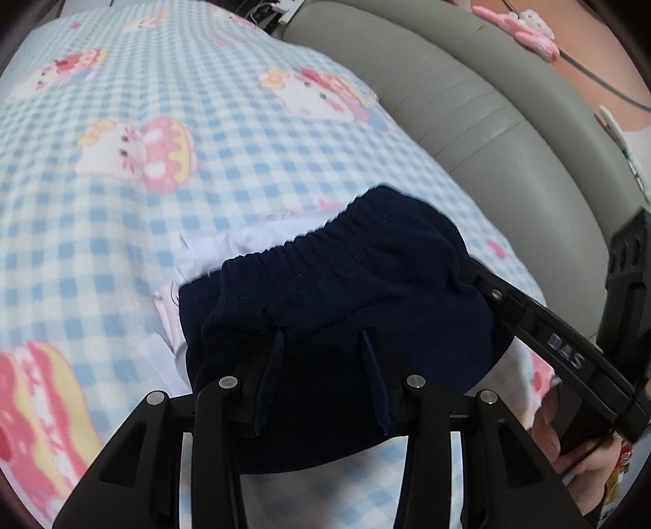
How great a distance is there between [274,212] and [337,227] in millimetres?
89

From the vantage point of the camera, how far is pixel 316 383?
0.102 metres

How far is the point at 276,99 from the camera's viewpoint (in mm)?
288

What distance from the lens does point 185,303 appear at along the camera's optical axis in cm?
12.4

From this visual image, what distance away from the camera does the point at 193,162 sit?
0.660 ft

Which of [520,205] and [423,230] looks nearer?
[423,230]

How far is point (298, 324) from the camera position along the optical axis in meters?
0.110

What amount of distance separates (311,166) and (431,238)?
17.0 cm

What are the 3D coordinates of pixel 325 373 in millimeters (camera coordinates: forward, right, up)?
(105, 2, -46)

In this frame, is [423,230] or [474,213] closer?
[423,230]

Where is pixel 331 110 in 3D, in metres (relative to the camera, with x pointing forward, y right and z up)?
(0.324, 0.015, 0.237)

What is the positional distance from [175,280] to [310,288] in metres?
0.100

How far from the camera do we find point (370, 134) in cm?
33.5

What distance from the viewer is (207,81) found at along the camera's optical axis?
0.261 meters

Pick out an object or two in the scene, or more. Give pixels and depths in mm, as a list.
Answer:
- dark navy garment (326, 293): 117 mm
- white cloth (244, 244): 169 mm
- blue-and-white checked blanket (171, 228): 165 mm

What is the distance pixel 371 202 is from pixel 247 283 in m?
0.084

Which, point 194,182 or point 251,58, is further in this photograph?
point 251,58

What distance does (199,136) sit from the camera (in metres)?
0.217
